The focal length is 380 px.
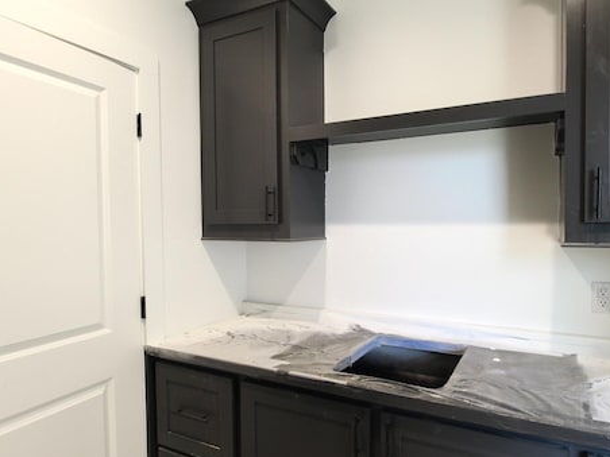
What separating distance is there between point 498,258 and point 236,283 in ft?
4.51

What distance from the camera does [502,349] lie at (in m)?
1.43

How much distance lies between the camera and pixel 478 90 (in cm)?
155

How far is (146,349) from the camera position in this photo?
163cm

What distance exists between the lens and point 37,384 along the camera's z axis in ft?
4.32

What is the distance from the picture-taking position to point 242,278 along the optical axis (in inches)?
86.9

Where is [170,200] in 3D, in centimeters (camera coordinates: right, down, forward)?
(-59, -12, 177)

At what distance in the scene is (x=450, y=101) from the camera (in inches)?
63.4

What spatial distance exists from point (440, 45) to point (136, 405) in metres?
2.00

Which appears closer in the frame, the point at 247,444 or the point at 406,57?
the point at 247,444

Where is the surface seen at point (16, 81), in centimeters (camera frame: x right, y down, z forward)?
(-88, -45, 129)

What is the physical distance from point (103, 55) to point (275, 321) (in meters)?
1.36

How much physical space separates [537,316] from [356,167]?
1040mm

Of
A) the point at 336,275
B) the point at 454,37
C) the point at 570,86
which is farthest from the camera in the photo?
the point at 336,275

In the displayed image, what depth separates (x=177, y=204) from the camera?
1.81 meters

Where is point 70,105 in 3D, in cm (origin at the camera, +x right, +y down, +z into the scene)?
(-79, -42, 142)

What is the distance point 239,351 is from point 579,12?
163cm

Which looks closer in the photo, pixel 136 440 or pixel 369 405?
pixel 369 405

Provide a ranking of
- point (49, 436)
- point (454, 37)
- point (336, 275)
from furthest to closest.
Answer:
point (336, 275), point (454, 37), point (49, 436)

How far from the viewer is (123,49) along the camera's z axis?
1585mm

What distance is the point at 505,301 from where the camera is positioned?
4.88 ft

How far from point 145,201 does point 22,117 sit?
482mm

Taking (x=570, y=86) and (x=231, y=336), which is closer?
(x=570, y=86)
